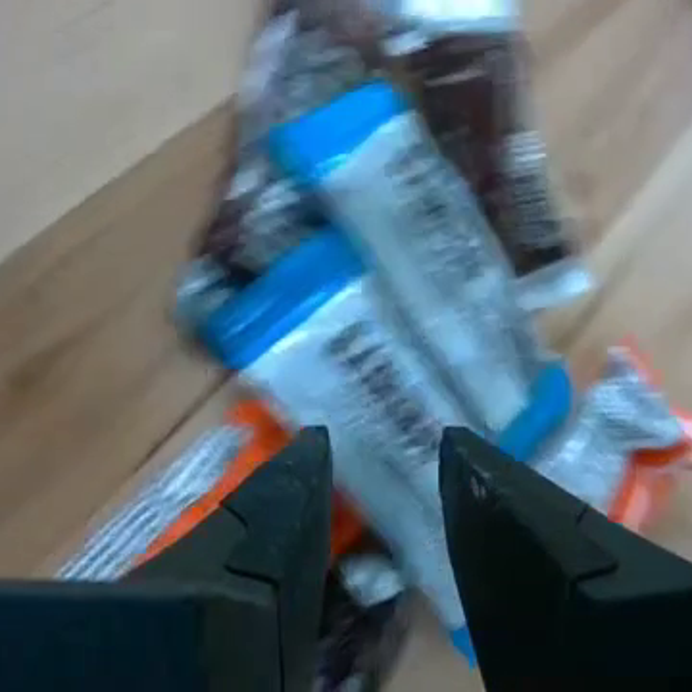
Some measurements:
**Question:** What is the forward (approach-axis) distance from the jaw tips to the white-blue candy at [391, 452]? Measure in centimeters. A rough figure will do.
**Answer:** 1

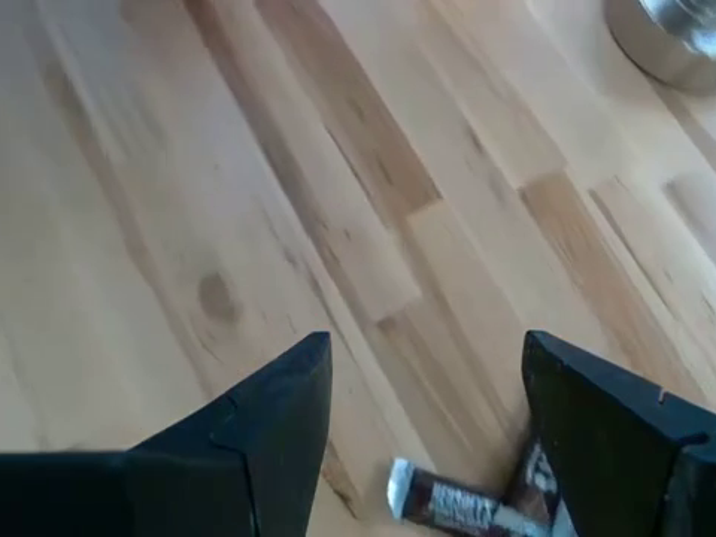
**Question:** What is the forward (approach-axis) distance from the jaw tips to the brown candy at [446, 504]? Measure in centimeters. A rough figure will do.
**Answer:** 10

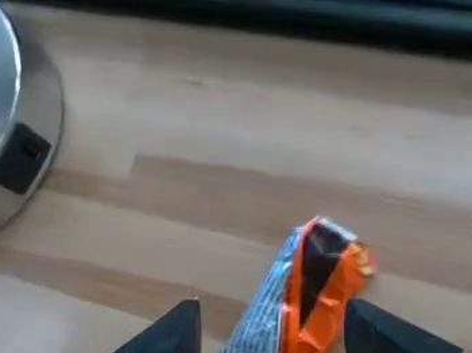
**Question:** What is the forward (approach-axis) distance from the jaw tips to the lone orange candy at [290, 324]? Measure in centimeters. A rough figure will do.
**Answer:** 5

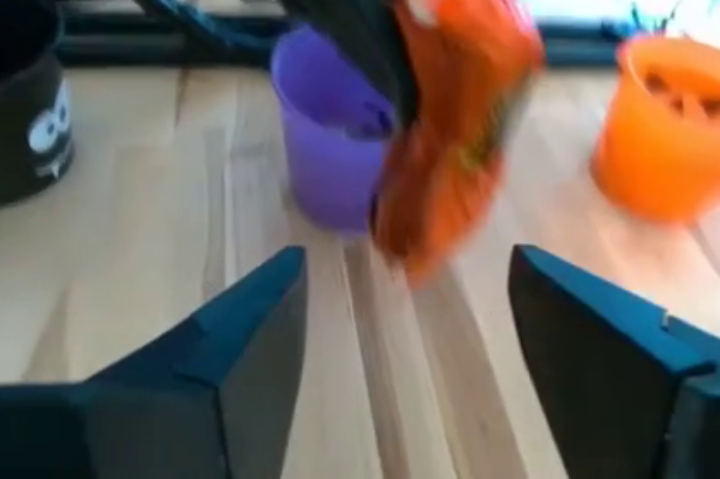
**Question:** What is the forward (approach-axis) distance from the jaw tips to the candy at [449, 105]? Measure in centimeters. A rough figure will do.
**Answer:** 2

